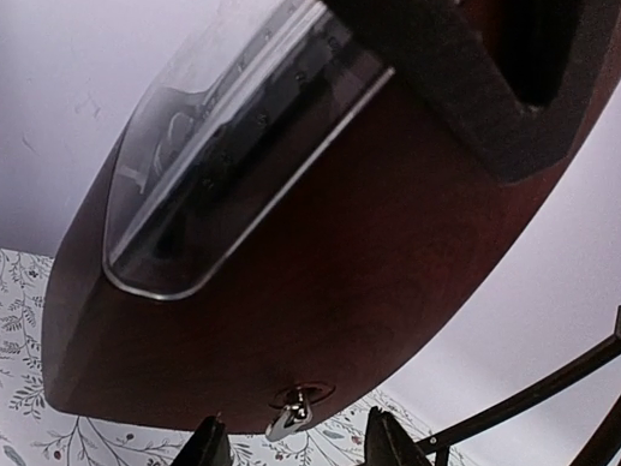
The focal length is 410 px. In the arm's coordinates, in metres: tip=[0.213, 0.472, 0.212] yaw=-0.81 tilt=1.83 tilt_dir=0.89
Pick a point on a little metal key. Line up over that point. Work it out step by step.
Little metal key: pixel (291, 416)
Where the gripper would land: (297, 431)
Error right in the picture ≈ -0.001 m
Error up in the picture ≈ 0.011 m
Picture right, in the arm's axes = (cos(yaw), sin(yaw)) = (cos(-0.81), sin(-0.81)) = (0.689, -0.724)
Picture up, in the arm's axes = (-sin(yaw), cos(yaw)) = (0.724, 0.689)
Move = error right · picture right + error up · picture up = -0.001 · (0.689, -0.724) + 0.011 · (0.724, 0.689) = (0.007, 0.008) m
Goal = tip + move = (0.213, 0.472) + (0.007, 0.008) = (0.220, 0.480) m
Length of the move = √(0.007² + 0.008²) = 0.011 m
Lined up already (within 0.02 m)? 0.011 < 0.02, so yes
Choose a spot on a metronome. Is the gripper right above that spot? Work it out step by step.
Metronome: pixel (387, 272)
Where the gripper would land: (297, 431)
Error right in the picture ≈ -0.005 m, after correcting for the viewing angle (in raw pixels, the point is right of the landing spot)
Error up in the picture ≈ -0.009 m, after correcting for the viewing angle (in raw pixels, the point is above the landing spot)
Picture right, in the arm's axes = (cos(yaw), sin(yaw)) = (cos(-0.81), sin(-0.81)) = (0.689, -0.724)
Picture up, in the arm's axes = (-sin(yaw), cos(yaw)) = (0.724, 0.689)
Move = error right · picture right + error up · picture up = -0.005 · (0.689, -0.724) + (-0.009) · (0.724, 0.689) = (-0.010, -0.003) m
Goal = tip + move = (0.213, 0.472) + (-0.010, -0.003) = (0.203, 0.469) m
Length of the move = √((-0.010)² + (-0.003)²) = 0.010 m
Lined up (within 0.02 m)? 0.010 < 0.02, so yes
